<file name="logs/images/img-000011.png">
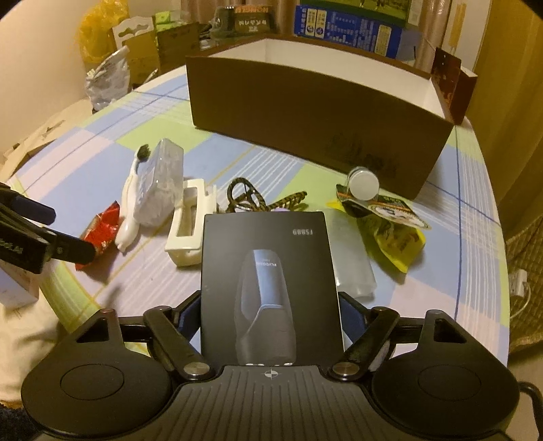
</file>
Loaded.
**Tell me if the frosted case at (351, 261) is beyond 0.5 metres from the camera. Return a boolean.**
false

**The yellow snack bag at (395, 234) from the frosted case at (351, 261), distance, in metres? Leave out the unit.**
0.068

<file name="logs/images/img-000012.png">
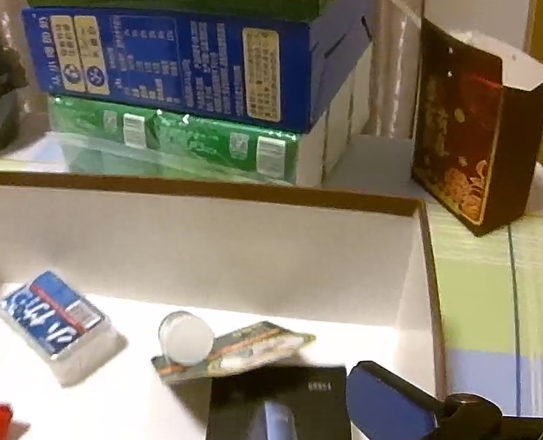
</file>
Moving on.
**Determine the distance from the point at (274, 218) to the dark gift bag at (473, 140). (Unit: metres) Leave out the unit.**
0.182

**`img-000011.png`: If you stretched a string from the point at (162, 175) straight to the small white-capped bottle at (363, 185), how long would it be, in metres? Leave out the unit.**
0.184

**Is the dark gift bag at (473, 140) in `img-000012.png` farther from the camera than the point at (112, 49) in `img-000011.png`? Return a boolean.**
false

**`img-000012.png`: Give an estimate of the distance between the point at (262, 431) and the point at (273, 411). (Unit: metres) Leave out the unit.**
0.013

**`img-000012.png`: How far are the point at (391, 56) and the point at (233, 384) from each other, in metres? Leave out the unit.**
1.173

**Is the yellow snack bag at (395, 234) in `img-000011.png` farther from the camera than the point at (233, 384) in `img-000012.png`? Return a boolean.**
false

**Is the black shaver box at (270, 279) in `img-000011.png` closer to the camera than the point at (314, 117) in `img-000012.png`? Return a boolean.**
true

